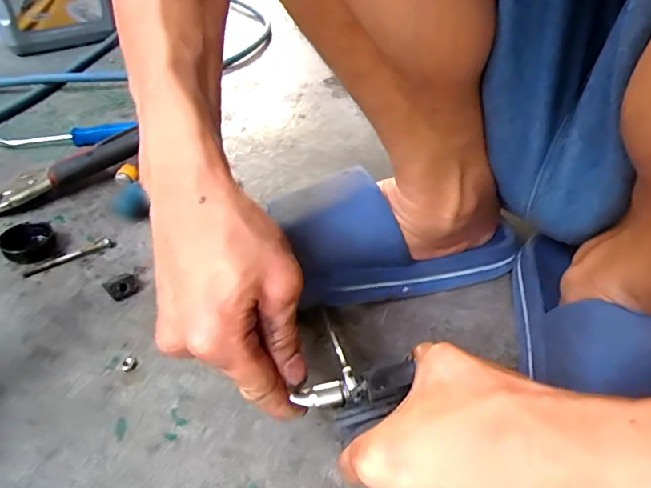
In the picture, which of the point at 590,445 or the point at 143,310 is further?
the point at 143,310

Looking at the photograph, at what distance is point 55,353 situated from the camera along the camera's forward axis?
360 mm

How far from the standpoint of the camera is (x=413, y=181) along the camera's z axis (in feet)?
1.135

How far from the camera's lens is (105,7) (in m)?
0.920

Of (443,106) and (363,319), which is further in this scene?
(363,319)

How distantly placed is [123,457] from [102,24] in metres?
0.867

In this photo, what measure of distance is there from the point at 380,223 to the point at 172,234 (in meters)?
0.177

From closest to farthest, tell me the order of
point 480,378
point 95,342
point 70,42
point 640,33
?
1. point 640,33
2. point 480,378
3. point 95,342
4. point 70,42

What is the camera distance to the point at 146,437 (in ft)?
1.018

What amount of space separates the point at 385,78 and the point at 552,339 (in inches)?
7.95

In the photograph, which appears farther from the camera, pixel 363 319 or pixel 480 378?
pixel 363 319

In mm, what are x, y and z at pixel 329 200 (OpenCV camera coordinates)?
(3, -35, 379)

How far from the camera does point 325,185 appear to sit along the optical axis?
40.3cm

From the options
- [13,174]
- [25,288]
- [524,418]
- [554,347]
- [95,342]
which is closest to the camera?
[524,418]

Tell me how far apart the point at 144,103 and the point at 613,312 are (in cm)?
29.1

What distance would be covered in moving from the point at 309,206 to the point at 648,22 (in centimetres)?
25.4

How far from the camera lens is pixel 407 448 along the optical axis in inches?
8.24

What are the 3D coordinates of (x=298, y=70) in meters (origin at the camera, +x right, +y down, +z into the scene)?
(-0.046, -0.292, 0.805)

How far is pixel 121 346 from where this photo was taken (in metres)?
0.366

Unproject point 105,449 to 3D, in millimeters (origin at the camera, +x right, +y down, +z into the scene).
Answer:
(-140, 130, 303)

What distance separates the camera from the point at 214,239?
0.768 feet

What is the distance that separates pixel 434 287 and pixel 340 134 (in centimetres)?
30.8

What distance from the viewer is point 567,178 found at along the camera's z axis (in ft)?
0.928
